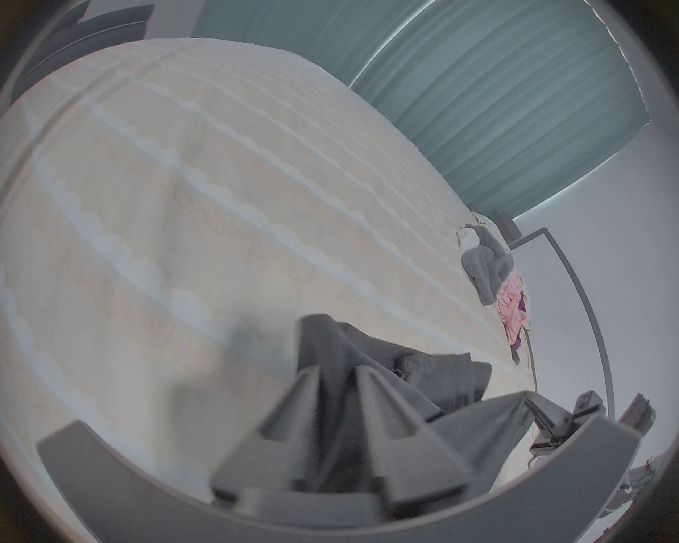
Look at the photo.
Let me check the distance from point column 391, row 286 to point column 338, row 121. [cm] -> Around 35.7 centimetres
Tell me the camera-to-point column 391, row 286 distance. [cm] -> Around 18.8 centimetres
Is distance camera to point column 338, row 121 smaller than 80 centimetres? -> Yes
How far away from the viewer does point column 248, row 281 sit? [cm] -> Around 10.7 centimetres
